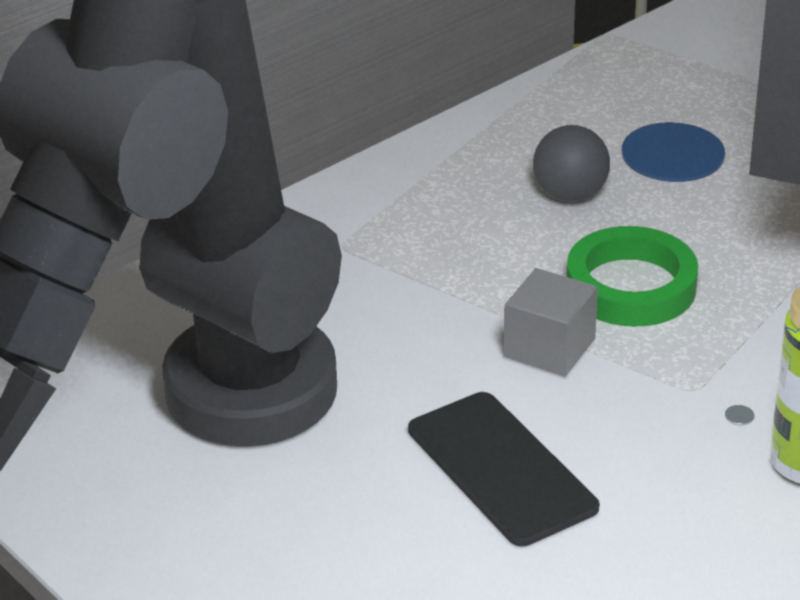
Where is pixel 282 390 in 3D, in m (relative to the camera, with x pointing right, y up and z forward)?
(-0.088, -0.068, 1.535)

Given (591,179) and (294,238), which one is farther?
(591,179)

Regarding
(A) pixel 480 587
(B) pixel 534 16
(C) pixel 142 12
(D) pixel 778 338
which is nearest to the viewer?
(C) pixel 142 12

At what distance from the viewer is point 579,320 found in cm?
158.3

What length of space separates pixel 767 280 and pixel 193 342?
47.6 cm

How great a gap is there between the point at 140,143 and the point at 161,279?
24.2cm

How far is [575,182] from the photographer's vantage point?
5.722 ft

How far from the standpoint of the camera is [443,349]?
162.6cm

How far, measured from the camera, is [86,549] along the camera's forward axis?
4.769ft

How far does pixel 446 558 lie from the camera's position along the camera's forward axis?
1.44 m

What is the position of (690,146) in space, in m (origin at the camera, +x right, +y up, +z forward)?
(0.261, 0.138, 1.844)

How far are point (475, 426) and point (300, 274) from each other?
18.0 centimetres

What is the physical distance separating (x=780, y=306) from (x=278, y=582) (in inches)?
19.56

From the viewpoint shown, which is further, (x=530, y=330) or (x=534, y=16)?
(x=534, y=16)

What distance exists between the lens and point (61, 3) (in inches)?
75.13

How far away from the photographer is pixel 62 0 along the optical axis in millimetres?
1907

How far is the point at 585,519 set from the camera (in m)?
1.46
